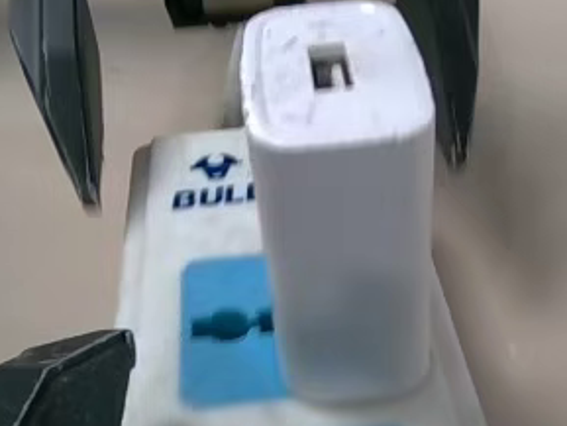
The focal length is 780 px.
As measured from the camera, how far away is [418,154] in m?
0.093

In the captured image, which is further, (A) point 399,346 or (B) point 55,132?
(B) point 55,132

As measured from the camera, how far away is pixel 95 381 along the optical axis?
8.5 centimetres

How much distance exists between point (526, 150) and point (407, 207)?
0.111 m

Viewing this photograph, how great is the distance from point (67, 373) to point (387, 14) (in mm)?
68

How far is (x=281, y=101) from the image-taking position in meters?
0.097

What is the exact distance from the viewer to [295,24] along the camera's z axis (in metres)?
0.112

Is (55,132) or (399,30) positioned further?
(55,132)

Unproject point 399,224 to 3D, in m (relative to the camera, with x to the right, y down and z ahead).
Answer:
(0.014, 0.002, 0.097)

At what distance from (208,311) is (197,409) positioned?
1.8 centimetres

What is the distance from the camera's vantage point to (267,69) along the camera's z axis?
103mm

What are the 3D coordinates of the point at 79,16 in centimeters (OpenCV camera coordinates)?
(-4.1, -3.9, 16.2)

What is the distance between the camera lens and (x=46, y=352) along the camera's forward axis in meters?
0.086

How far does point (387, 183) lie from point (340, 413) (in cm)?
3.6

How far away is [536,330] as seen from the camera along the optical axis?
0.152m

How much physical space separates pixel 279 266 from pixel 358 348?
0.68 inches

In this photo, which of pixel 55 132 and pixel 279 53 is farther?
pixel 55 132

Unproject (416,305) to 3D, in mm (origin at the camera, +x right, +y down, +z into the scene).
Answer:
(18, 12, 104)

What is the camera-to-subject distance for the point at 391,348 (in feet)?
0.350

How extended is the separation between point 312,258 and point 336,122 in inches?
0.69

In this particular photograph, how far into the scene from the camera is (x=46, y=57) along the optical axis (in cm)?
15.3
